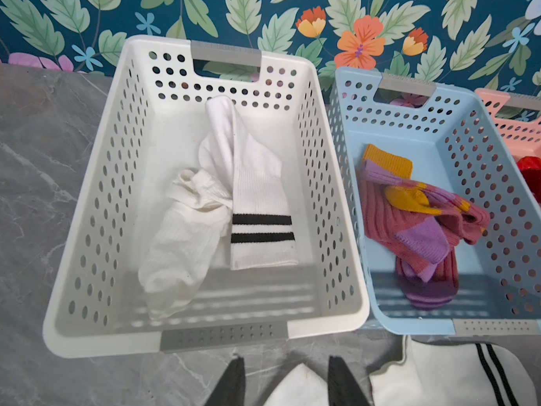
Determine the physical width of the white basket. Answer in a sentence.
The width across the white basket works out to 8.2 in.
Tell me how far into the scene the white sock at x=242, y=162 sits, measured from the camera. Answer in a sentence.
The z-distance from the camera to the white sock at x=242, y=162 is 10.5 in.
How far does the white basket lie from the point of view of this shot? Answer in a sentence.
The distance between the lens and the white basket is 10.1 in.
